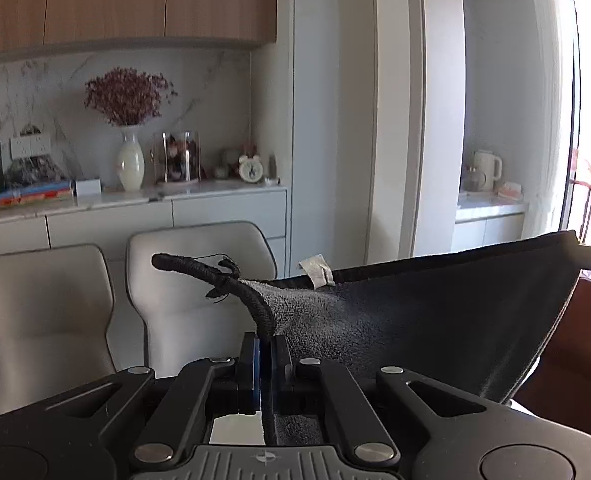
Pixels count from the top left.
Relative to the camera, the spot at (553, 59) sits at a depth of 63.7 inches.
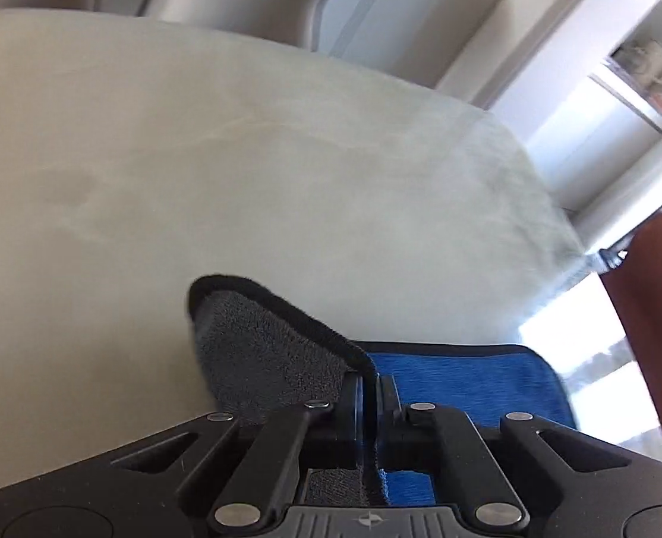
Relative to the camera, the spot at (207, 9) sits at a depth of 30.9 inches.
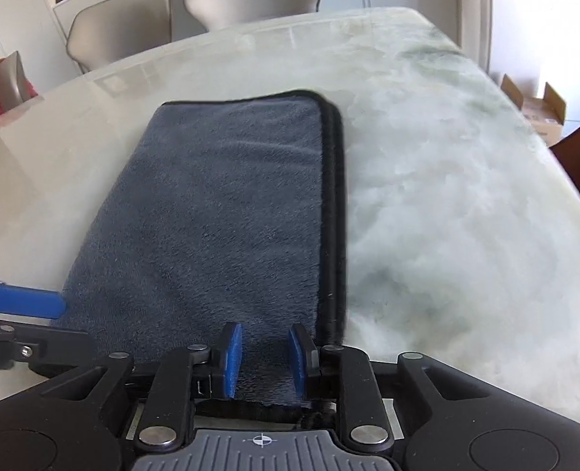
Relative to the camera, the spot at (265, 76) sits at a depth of 14.9 inches.
